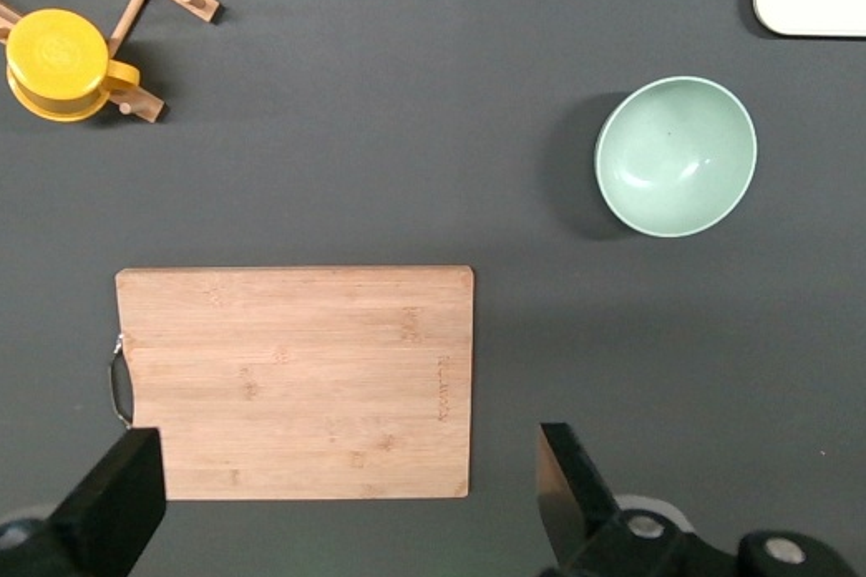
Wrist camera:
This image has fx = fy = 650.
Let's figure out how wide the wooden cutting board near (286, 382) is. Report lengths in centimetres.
32.5
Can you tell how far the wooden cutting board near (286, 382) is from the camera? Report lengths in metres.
0.616
